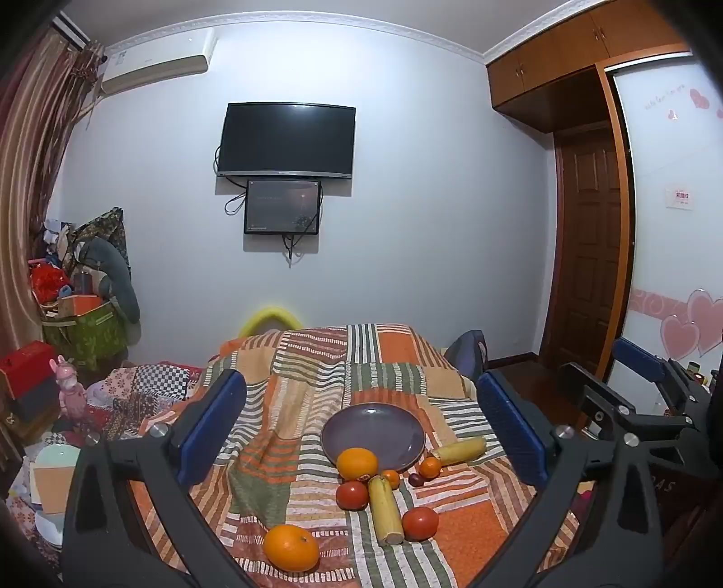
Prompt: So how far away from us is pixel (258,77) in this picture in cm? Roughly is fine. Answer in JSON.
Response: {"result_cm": 119}

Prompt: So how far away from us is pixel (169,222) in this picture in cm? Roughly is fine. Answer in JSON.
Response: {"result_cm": 125}

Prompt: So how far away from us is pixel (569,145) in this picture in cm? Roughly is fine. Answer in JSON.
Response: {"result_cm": 155}

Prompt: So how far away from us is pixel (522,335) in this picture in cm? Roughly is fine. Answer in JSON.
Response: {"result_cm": 205}

